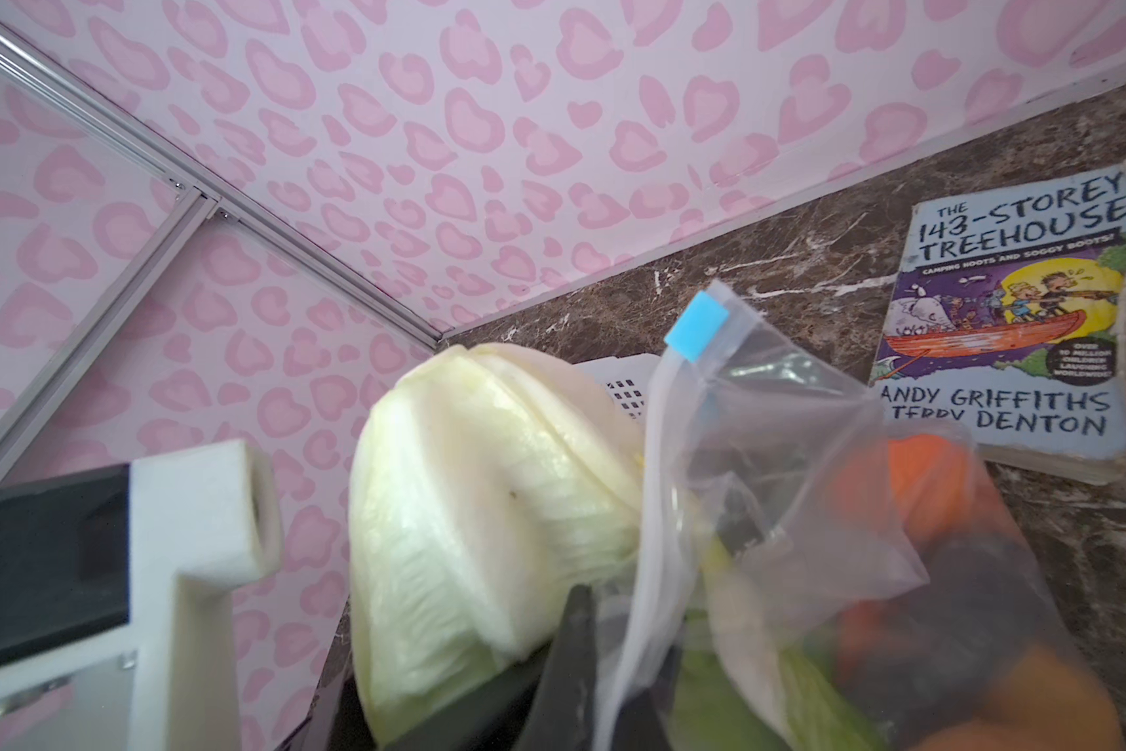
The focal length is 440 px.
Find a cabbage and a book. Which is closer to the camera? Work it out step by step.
Cabbage: at (457, 517), depth ≈ 9.6 cm
Book: at (1007, 347), depth ≈ 28.9 cm
Compare the depths: 9.6 < 28.9
Closer: cabbage
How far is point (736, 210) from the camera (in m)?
0.537
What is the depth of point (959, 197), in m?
0.356
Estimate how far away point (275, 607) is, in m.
0.629
